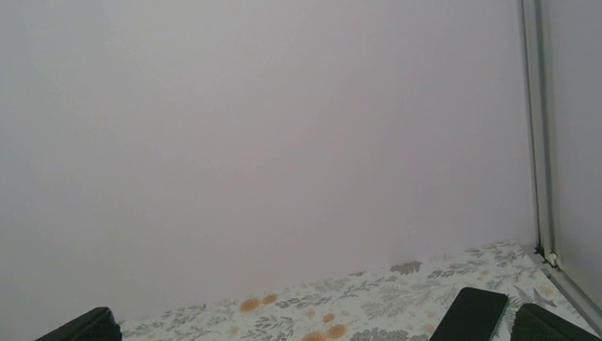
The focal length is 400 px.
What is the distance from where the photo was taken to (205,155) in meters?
0.68

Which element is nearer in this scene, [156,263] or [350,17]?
[350,17]

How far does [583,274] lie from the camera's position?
588 mm

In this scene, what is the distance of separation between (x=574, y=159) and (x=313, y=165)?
0.39 metres

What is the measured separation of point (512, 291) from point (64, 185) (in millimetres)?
768

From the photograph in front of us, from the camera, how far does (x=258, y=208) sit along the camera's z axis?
0.71 metres

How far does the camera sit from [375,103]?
2.085 feet

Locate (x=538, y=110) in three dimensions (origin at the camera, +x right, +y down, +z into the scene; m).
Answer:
(0.366, -0.092, 0.608)

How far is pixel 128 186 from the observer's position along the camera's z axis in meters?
0.71

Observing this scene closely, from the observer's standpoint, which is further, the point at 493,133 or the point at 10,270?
the point at 10,270

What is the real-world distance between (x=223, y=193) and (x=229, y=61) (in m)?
0.22

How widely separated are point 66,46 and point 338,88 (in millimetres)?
427

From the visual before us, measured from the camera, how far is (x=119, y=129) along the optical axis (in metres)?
0.68

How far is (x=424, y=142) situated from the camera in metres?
0.65

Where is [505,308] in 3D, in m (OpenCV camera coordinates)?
(0.293, 0.198, 0.552)

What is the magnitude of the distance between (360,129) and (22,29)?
54.5cm

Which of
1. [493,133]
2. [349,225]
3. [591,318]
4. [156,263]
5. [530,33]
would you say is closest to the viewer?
[591,318]

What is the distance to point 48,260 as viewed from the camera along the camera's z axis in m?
0.78

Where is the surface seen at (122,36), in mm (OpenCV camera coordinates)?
(-272, -203, 624)

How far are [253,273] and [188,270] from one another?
4.98 inches

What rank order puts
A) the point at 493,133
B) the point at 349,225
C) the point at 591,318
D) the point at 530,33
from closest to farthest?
the point at 591,318, the point at 530,33, the point at 493,133, the point at 349,225

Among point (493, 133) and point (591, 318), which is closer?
point (591, 318)

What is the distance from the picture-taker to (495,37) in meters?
0.59
